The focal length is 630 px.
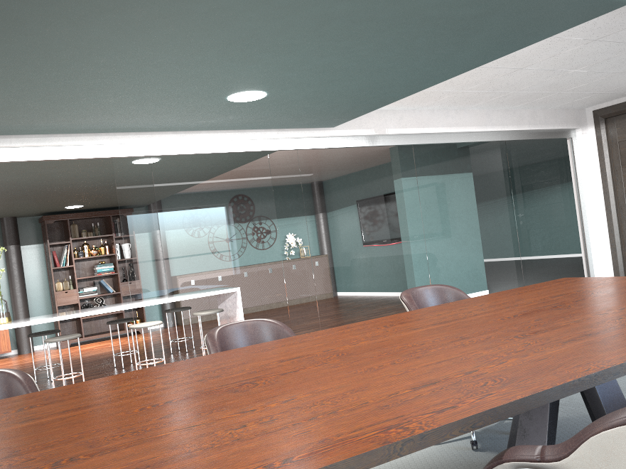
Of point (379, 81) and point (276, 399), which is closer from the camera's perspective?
point (276, 399)

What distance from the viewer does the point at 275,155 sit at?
5.26 m

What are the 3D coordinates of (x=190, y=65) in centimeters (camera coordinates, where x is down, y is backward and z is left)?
(-84, -316, 61)

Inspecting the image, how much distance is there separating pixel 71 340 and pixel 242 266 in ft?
17.8

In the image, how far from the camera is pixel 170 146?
478 centimetres

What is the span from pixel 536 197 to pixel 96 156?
15.1 ft

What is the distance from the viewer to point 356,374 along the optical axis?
5.59 ft

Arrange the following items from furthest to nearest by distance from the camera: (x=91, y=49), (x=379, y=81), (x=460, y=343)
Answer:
(x=379, y=81) > (x=91, y=49) > (x=460, y=343)

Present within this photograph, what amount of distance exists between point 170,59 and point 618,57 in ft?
11.9

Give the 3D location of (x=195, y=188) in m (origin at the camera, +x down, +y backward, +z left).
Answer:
(-0.35, -4.87, 0.91)

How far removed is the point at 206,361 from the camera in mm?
2241

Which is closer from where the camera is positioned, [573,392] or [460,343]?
[573,392]

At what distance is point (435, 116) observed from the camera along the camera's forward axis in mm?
6072

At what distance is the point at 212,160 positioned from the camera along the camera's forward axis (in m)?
4.96

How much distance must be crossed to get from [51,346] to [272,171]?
6.18 meters

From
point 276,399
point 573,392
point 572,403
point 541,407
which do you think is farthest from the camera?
point 572,403

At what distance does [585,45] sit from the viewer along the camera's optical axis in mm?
4430

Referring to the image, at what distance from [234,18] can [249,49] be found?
42cm

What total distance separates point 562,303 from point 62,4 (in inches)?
86.3

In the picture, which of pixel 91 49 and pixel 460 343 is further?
pixel 91 49

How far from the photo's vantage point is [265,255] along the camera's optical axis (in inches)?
202

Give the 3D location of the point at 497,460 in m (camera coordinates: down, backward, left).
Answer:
(0.43, -1.20, -0.35)

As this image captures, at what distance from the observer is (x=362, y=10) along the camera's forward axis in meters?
2.70
